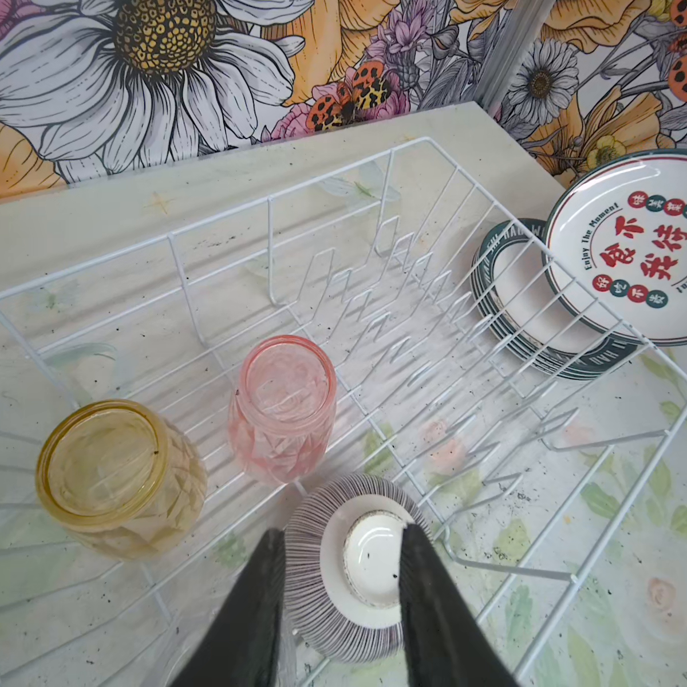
Q: Which way should the wrist shift in the image, left or right, to go from hovering above the pink tumbler at <281, 410> to hovering above the amber tumbler at <117, 476>?
A: left
Q: Measuring sideways from the amber tumbler at <117, 476>, which edge of the frame, right or left, could a ruler reach only in the longest distance?
A: right
